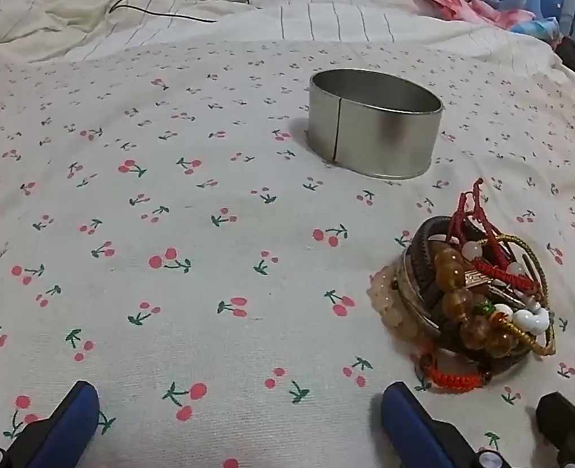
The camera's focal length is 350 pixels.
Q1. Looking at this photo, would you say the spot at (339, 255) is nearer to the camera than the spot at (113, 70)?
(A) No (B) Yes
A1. (B) Yes

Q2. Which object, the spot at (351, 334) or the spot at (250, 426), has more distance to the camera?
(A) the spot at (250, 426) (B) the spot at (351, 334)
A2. (B) the spot at (351, 334)

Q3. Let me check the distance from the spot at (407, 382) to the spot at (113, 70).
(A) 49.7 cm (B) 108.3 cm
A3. (A) 49.7 cm

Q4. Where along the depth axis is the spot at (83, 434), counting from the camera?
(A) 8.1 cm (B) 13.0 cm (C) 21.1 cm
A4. (A) 8.1 cm

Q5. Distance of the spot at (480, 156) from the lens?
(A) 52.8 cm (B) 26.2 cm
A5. (B) 26.2 cm

